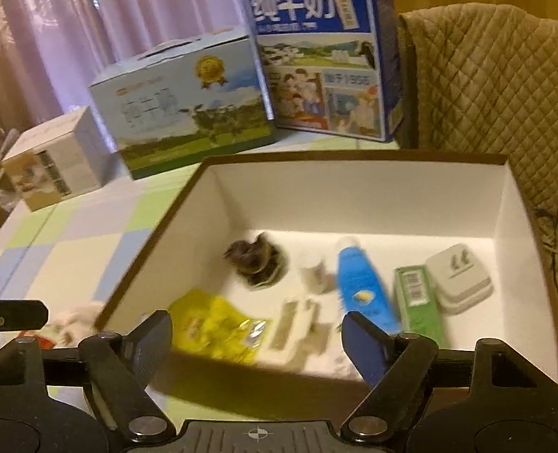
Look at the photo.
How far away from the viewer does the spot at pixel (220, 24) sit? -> 1359mm
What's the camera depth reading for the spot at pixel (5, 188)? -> 1092mm
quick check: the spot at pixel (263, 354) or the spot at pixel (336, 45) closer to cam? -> the spot at pixel (263, 354)
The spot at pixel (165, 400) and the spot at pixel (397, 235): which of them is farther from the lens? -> the spot at pixel (397, 235)
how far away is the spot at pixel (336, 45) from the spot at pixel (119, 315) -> 475mm
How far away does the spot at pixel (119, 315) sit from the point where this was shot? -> 295mm
